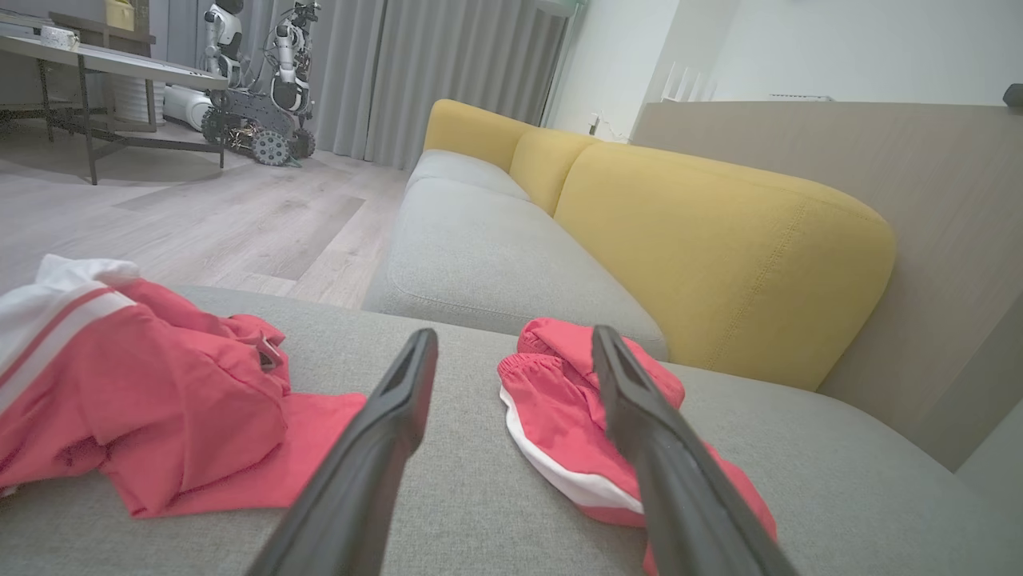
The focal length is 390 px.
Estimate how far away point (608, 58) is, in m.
2.243
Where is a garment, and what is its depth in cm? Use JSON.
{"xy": [147, 397], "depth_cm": 18.9}
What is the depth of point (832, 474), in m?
0.398
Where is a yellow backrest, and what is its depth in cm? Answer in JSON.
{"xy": [747, 253], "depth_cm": 68.3}
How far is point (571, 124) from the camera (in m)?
2.624
